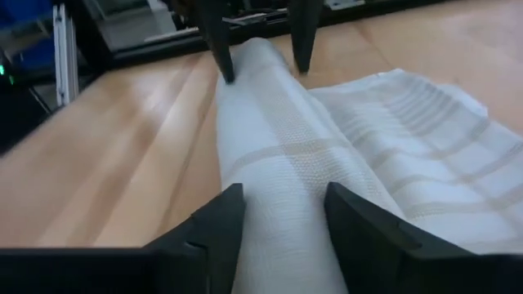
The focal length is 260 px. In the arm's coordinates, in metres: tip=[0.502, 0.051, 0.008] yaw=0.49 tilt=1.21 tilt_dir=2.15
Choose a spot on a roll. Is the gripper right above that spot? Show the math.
Roll: pixel (282, 213)
Spot straight below the gripper: (288, 193)
Gap right in the image ≈ -0.002 m
Gap up in the image ≈ -0.015 m
Image right, in the arm's axes = (cos(yaw), sin(yaw)) = (cos(0.49), sin(0.49)) = (0.882, 0.471)
Image up, in the arm's axes = (-sin(yaw), cos(yaw)) = (-0.471, 0.882)
Move = gap right * image right + gap up * image up = -0.002 * (0.882, 0.471) + (-0.015) * (-0.471, 0.882) = (0.005, -0.014) m
New position = tip + move = (0.502, 0.051) + (0.005, -0.014) = (0.507, 0.037) m
Length of the move = sqrt(0.005^2 + (-0.014)^2) = 0.015 m
Lined up (within 0.02 m)? 0.015 < 0.02, so yes
